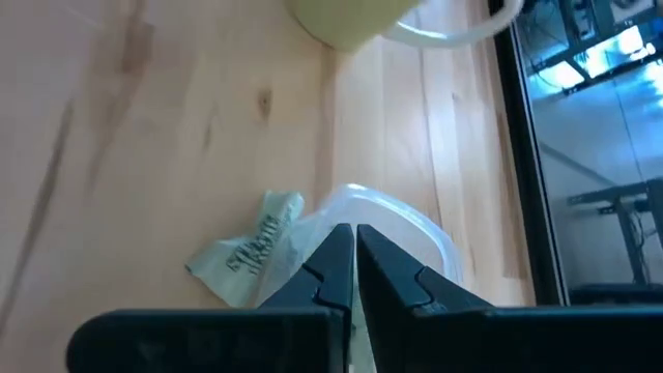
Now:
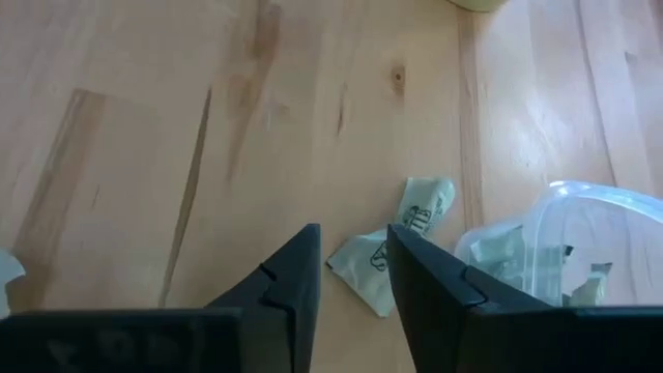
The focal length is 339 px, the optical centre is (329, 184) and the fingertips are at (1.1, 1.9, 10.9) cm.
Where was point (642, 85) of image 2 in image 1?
[463, 121]
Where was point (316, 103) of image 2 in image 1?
[184, 120]
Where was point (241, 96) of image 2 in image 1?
[107, 109]
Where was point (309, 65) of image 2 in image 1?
[179, 84]
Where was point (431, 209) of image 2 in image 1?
[280, 218]
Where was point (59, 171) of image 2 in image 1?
out of view
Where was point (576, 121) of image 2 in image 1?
[412, 149]
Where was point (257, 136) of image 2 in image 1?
[121, 148]
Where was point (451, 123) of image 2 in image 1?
[309, 146]
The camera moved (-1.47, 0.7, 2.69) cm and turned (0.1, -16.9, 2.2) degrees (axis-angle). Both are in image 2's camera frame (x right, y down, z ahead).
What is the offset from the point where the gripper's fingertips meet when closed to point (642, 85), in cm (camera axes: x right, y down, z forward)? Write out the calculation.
Same point in image 1: (463, 121)
Lens distortion: too large to triangulate
Estimated depth ≈ 23.3 cm
Right of the camera ≈ 21.8 cm
Down from the camera ≈ -6.9 cm
Offset = (right, down, depth) − fingertips = (21.8, -6.9, 23.3) − (1.1, 1.9, 10.9) = (20.7, -8.8, 12.4) cm
Would the fingertips close on that exact spot? no
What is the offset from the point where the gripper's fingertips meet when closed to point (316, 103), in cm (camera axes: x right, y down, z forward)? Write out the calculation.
Same point in image 1: (184, 120)
Lens distortion: small
Corrected for the turn = (184, 120) rotated by (-0.1, 16.9, -2.2) degrees = (290, 129)
Disparity in x = 290 − 316 = -26 px
Pixels from centre = 290 − 329 = -39 px
Depth = (focal length × move right − pixels from centre × move ahead) ÷ disparity = (339 × (-1.47) − (-39) × 2.69) ÷ (-26) = (-498.33 − (-104.91)) ÷ (-26) = -393.42 ÷ (-26) = 15.1 cm
Right of the camera = (x − centre x) × depth ÷ focal length = (316 − 329) × 15.1 ÷ 339 = -0.6 cm
Down from the camera = (y − centre y) × depth ÷ focal length = (103 − 184) × 15.1 ÷ 339 = -3.6 cm
Offset = (right, down, depth) − fingertips = (-0.6, -3.6, 15.1) − (1.1, 1.9, 10.9) = (-1.7, -5.5, 4.2) cm
Would the fingertips close on that exact spot? no
